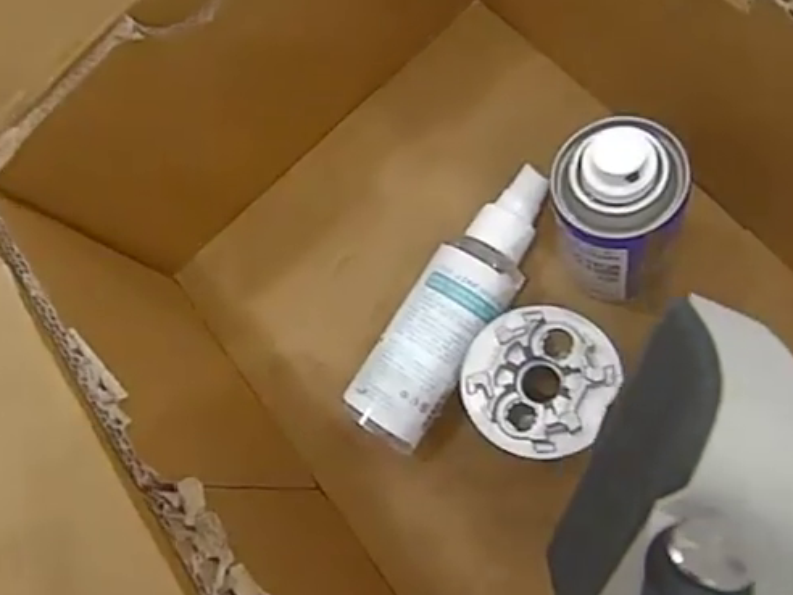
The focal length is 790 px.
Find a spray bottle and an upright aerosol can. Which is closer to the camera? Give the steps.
Spray bottle: pixel (442, 332), depth ≈ 32.9 cm
Upright aerosol can: pixel (621, 192), depth ≈ 25.8 cm
Comparison: 25.8 < 32.9
Closer: upright aerosol can
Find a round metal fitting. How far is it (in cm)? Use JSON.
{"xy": [540, 382], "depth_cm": 29.4}
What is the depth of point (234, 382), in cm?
37.1
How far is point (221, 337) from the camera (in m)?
0.403
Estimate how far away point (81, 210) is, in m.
0.345
